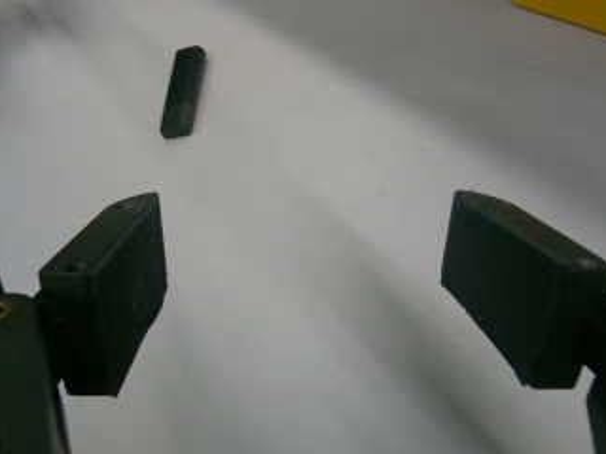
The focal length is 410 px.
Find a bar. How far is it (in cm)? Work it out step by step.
Location: (184, 91)
Endpoints: (169, 89), (199, 95)
Size in pixels = sqrt((199 - 169)^2 + (95 - 89)^2) = 31 px
Physical size: about 1.7 cm
Depth = focal length * physical size / size in pixels = 410 * 1.7 / 31 = 22.5 cm
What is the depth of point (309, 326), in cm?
14.5
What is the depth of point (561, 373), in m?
0.073
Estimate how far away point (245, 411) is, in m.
0.137
